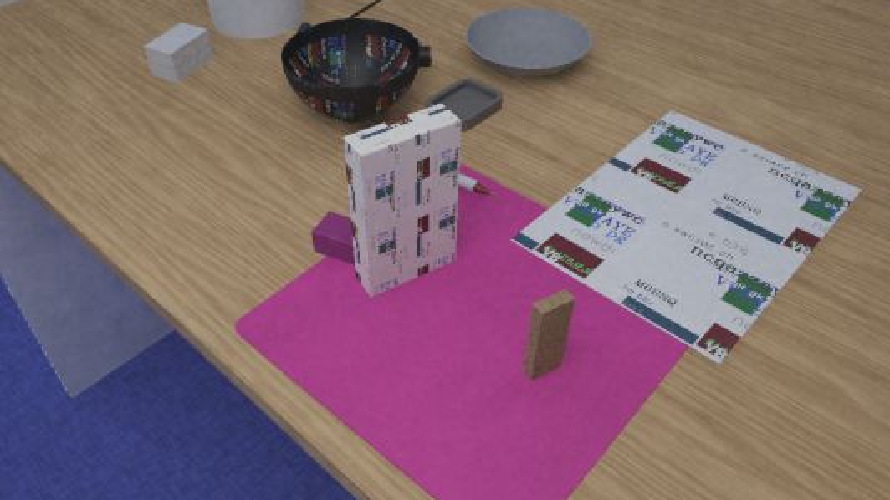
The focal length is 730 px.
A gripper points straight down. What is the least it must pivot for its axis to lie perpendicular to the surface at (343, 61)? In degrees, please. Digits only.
53
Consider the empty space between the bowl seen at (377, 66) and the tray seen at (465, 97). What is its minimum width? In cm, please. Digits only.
2.7
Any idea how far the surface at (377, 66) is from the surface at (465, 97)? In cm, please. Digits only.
11.5
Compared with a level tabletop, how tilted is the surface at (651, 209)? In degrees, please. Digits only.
0
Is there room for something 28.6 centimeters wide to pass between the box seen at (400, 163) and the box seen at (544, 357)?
No
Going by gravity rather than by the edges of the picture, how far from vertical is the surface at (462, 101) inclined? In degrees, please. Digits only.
89
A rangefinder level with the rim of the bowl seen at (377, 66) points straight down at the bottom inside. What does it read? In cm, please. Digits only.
7.2
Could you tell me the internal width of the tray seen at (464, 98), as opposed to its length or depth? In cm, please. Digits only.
5.0
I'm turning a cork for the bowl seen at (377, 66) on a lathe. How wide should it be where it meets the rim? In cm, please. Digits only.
15.2
